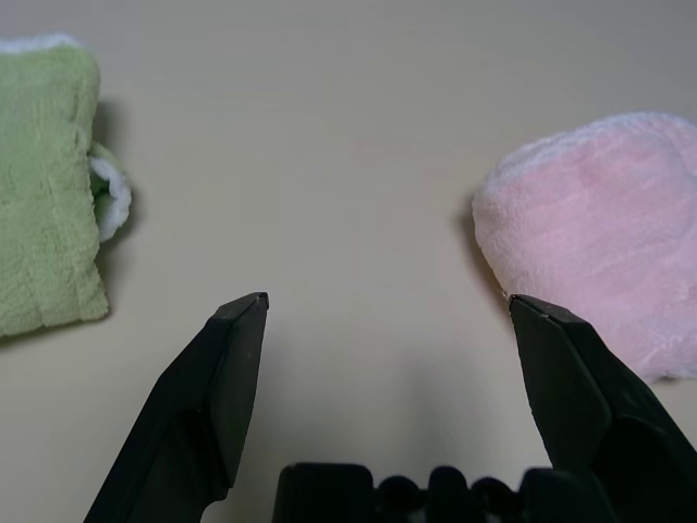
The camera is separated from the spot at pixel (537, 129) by 0.293 meters.
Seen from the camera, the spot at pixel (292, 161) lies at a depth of 0.247 meters.
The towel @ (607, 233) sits 0.190 meters from the camera.
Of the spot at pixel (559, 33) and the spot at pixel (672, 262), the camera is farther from the spot at pixel (559, 33).
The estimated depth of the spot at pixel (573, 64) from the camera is 0.355 meters.
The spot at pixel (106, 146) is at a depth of 0.239 meters.
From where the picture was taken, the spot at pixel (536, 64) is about 0.348 meters away.
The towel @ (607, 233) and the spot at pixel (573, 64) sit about 0.240 meters from each other.
